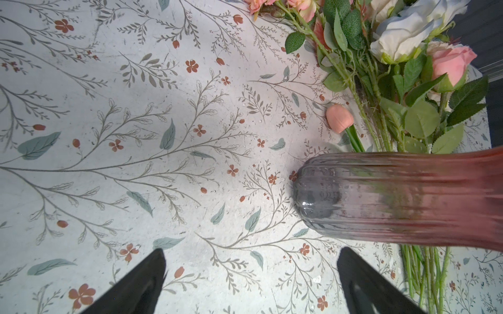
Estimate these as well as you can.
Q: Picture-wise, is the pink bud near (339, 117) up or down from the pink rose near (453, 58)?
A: Down
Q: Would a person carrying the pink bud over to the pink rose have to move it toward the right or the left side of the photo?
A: Right
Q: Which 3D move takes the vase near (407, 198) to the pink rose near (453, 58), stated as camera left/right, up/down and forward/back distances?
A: 7.0 inches right / 6.5 inches up / 5.0 inches forward
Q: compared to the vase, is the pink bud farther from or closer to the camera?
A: Farther
